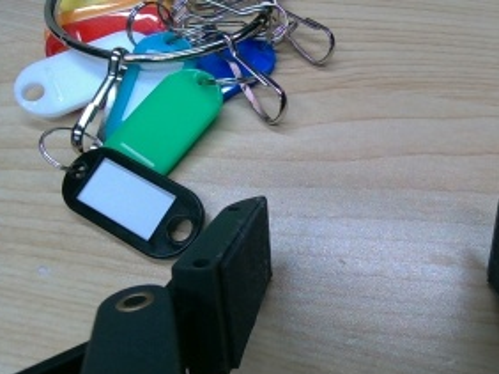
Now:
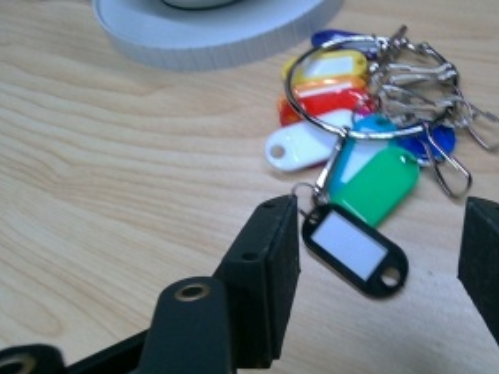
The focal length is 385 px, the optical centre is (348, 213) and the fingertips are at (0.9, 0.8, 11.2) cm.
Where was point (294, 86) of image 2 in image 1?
[61, 9]
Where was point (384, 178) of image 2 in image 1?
[176, 108]
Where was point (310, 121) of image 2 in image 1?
[76, 47]
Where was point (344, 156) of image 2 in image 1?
[125, 89]
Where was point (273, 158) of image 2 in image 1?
[27, 101]
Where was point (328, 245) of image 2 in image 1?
[98, 203]
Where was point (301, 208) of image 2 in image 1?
[58, 159]
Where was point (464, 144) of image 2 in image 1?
[289, 62]
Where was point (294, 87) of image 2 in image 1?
[60, 10]
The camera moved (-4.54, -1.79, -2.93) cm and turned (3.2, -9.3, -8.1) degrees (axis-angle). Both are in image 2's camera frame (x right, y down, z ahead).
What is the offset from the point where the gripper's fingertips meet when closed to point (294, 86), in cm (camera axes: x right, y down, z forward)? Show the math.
Same point in image 1: (61, 9)
Lens distortion: small
Corrected for the turn = (61, 9) rotated by (-3.2, 9.3, 8.1) degrees = (180, 23)
Disparity in x = 180 - 294 = -114 px
Pixels from centre = 180 - 348 = -168 px
Depth = (focal length * move right - pixels from centre * move ahead) / disparity = (385 * (-4.54) - (-168) * (-2.93)) / (-114) = (-1747.9 - 492.24) / (-114) = -2240.14 / (-114) = 19.7 cm
Right of the camera = (x - centre x) * depth / focal length = (294 - 348) * 19.7 / 385 = -2.8 cm
Down from the camera = (y - centre y) * depth / focal length = (86 - 213) * 19.7 / 385 = -6.5 cm
Offset = (right, down, depth) - fingertips = (-2.8, -6.5, 19.7) - (0.9, 0.8, 11.2) = (-3.7, -7.3, 8.5) cm
Between the fingers? no
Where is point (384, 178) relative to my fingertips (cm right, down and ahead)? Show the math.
Same point in image 1: (176, 108)
Lens distortion: small
Corrected for the turn = (176, 108) rotated by (-3.2, 9.3, 8.1) degrees = (262, 118)
Disparity in x = 262 - 384 = -122 px
Pixels from centre = 262 - 348 = -86 px
Depth = (focal length * move right - pixels from centre * move ahead) / disparity = (385 * (-4.54) - (-86) * (-2.93)) / (-122) = (-1747.9 - 251.98) / (-122) = -1999.88 / (-122) = 16.4 cm
Right of the camera = (x - centre x) * depth / focal length = (384 - 348) * 16.4 / 385 = 1.5 cm
Down from the camera = (y - centre y) * depth / focal length = (178 - 213) * 16.4 / 385 = -1.5 cm
Offset = (right, down, depth) - fingertips = (1.5, -1.5, 16.4) - (0.9, 0.8, 11.2) = (0.6, -2.3, 5.2) cm
Between the fingers? no
